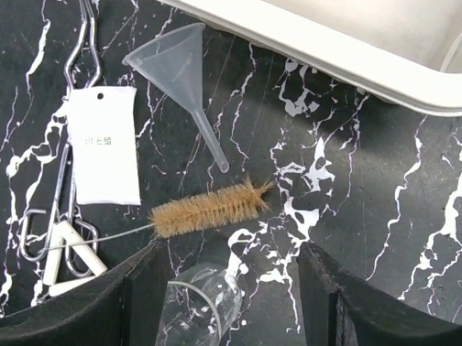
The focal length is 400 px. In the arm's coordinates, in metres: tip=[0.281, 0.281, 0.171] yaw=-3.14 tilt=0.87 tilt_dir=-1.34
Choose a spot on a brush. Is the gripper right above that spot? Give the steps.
Brush: pixel (230, 205)
Where the gripper would land: (292, 220)
Error right in the picture ≈ -0.042 m
Error up in the picture ≈ 0.012 m
Picture right, in the arm's axes = (cos(yaw), sin(yaw)) = (cos(-3.14), sin(-3.14)) = (-1.000, -0.002)
Picture up, in the arm's axes = (-sin(yaw), cos(yaw)) = (0.002, -1.000)
Move = error right · picture right + error up · picture up = -0.042 · (-1.000, -0.002) + 0.012 · (0.002, -1.000) = (0.042, -0.012) m
New position = tip + move = (0.281, 0.281) + (0.042, -0.012) = (0.323, 0.269) m
Length of the move = √(0.042² + (-0.012)²) = 0.044 m
Lined up (within 0.02 m)? 0.044 ≥ 0.02, so no
